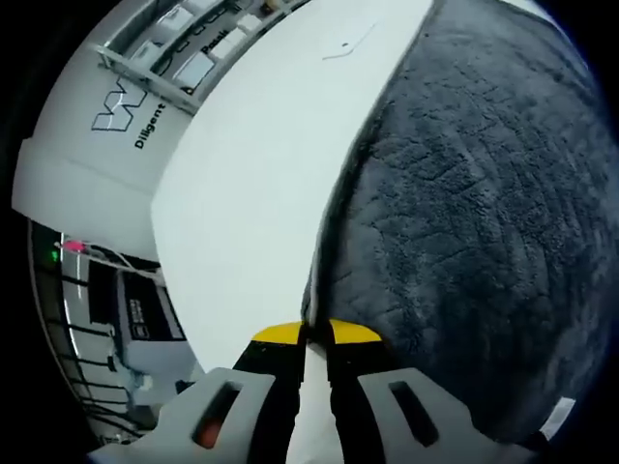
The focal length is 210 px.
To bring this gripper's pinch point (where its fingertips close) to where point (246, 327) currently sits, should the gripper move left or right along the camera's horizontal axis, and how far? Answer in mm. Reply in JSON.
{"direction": "left", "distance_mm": 62}

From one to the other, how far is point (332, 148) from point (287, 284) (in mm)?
124

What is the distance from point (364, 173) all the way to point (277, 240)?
0.093 meters

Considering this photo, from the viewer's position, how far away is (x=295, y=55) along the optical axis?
0.289 metres

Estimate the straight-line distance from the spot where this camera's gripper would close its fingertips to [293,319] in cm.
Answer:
3.4

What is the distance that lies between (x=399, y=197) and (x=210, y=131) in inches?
17.08

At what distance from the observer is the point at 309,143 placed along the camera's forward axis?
19.0cm

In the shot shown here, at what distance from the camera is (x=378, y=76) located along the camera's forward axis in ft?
0.544

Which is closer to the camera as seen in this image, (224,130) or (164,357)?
(224,130)

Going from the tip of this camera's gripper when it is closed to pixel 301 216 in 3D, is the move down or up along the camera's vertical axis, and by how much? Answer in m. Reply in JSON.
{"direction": "up", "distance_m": 0.063}

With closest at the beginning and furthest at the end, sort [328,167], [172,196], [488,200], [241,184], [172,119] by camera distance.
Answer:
[488,200]
[328,167]
[241,184]
[172,196]
[172,119]

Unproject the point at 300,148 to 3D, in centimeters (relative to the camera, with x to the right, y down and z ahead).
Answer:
(-1.3, -8.4, 19.5)

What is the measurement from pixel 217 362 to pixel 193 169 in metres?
0.360

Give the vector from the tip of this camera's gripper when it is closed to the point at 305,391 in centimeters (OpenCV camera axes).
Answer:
(-0.4, 7.5, 0.1)

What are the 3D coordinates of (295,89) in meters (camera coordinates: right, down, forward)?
(-0.025, -0.200, 0.239)

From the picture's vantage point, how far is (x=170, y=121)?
1.605 m

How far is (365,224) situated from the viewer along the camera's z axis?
5.30 inches

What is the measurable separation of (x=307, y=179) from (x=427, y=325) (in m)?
0.148

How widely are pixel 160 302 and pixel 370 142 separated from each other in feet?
7.249

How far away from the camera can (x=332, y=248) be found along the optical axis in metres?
0.142

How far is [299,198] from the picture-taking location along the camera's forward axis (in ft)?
0.583

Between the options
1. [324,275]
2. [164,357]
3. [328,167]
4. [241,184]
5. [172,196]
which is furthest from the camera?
[164,357]

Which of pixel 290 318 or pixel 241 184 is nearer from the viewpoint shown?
pixel 290 318

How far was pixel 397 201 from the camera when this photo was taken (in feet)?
0.411

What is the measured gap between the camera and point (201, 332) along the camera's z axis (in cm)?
21.5

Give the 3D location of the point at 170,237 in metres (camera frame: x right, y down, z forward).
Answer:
(-0.291, 0.012, 0.346)

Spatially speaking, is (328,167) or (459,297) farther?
(328,167)
